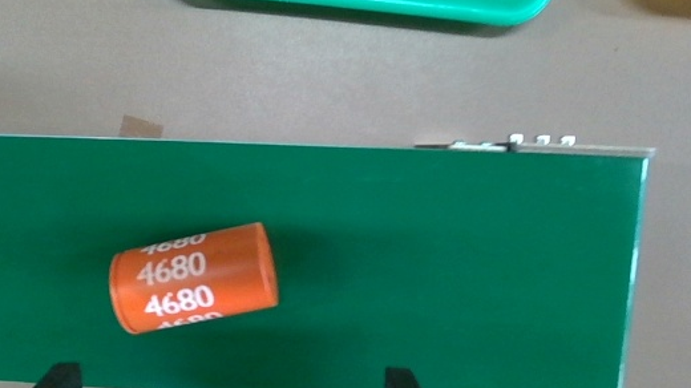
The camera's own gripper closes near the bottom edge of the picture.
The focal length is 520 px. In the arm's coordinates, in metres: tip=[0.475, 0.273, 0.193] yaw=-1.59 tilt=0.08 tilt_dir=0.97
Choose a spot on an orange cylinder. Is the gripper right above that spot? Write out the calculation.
Orange cylinder: at (213, 275)
Where the gripper would land: (259, 305)
Gap right in the image: about -0.021 m
Gap up in the image: about 0.016 m
Image right, in the arm's axes = (cos(yaw), sin(yaw)) = (cos(-1.59), sin(-1.59)) = (-0.019, -1.000)
Image up, in the arm's axes = (-sin(yaw), cos(yaw)) = (1.000, -0.019)
Move = gap right * image right + gap up * image up = -0.021 * (-0.019, -1.000) + 0.016 * (1.000, -0.019) = (0.016, 0.021) m
New position = tip + move = (0.475, 0.273) + (0.016, 0.021) = (0.491, 0.294) m
Distance to move = sqrt(0.016^2 + 0.021^2) = 0.026 m
Lined up (within 0.02 m)? 0.026 >= 0.02, so no
